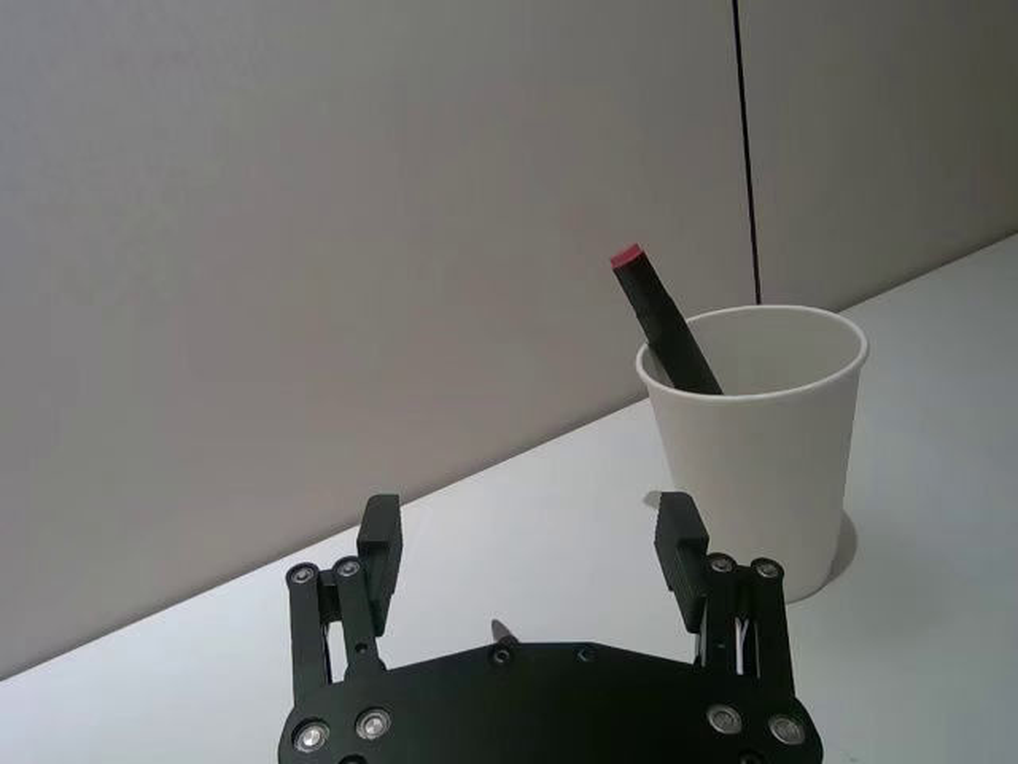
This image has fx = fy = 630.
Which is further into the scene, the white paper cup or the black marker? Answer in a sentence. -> As for the white paper cup and the black marker, the farther away is the black marker.
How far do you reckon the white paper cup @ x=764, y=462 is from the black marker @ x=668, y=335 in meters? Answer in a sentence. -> The vector from the white paper cup @ x=764, y=462 to the black marker @ x=668, y=335 has a length of 0.07 m.
